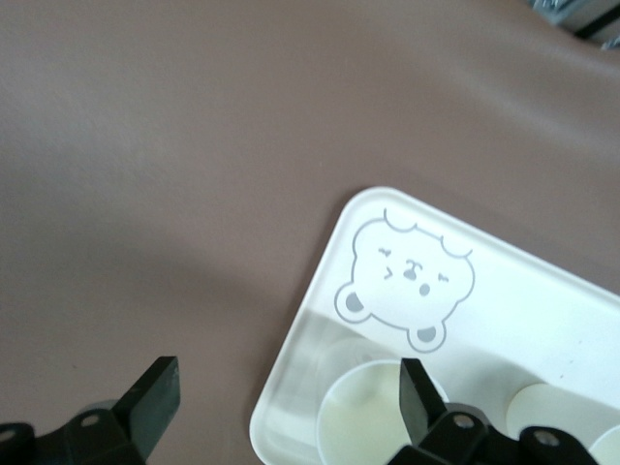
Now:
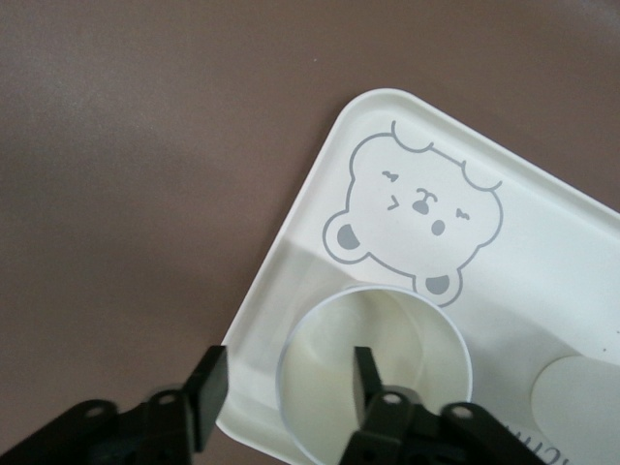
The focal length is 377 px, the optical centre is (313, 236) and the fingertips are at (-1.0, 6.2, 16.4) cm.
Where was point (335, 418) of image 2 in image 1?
[364, 452]
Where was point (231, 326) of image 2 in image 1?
[268, 380]
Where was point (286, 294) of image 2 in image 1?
[308, 351]
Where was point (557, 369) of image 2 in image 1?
[525, 395]
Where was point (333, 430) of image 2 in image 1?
[364, 462]
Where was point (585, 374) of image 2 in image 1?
[545, 399]
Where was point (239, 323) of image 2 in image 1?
[273, 377]
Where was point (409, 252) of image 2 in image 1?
[402, 310]
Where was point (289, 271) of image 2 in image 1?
[309, 333]
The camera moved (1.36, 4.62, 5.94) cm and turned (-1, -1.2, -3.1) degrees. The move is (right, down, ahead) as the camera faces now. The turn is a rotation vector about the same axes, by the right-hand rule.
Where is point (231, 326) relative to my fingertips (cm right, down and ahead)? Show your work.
Match in image 1: (268, 380)
Lens distortion: small
With the camera's turn undone = (268, 380) rotated by (1, 1.2, 3.1) degrees = (269, 370)
Parallax in y = 370 - 326 = 44 px
Pixels from centre = 370 - 236 = 134 px
Depth = (focal length * move down - pixels from centre * move ahead) / parallax = (377 * 4.62 - 134 * 5.94) / 44 = (1741.74 - 795.96) / 44 = 945.78 / 44 = 21.5 cm
Right of the camera = (x - centre x) * depth / focal length = (231 - 313) * 21.5 / 377 = -4.7 cm
Down from the camera = (y - centre y) * depth / focal length = (326 - 236) * 21.5 / 377 = 5.1 cm
Offset = (right, down, depth) - fingertips = (-4.7, 5.1, 21.5) - (-1.0, 6.2, 16.4) = (-3.7, -1.1, 5.1) cm
Between the fingers? no
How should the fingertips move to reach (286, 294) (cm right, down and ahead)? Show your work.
Match in image 1: (308, 351)
Lens distortion: small
With the camera's turn undone = (308, 351) rotated by (1, 1.2, 3.1) degrees = (310, 344)
Parallax in y = 344 - 294 = 50 px
Pixels from centre = 344 - 236 = 108 px
Depth = (focal length * move down - pixels from centre * move ahead) / parallax = (377 * 4.62 - 108 * 5.94) / 50 = (1741.74 - 641.52) / 50 = 1100.22 / 50 = 22.0 cm
Right of the camera = (x - centre x) * depth / focal length = (286 - 313) * 22.0 / 377 = -1.6 cm
Down from the camera = (y - centre y) * depth / focal length = (294 - 236) * 22.0 / 377 = 3.4 cm
Offset = (right, down, depth) - fingertips = (-1.6, 3.4, 22.0) - (-1.0, 6.2, 16.4) = (-0.6, -2.8, 5.6) cm
Between the fingers? no
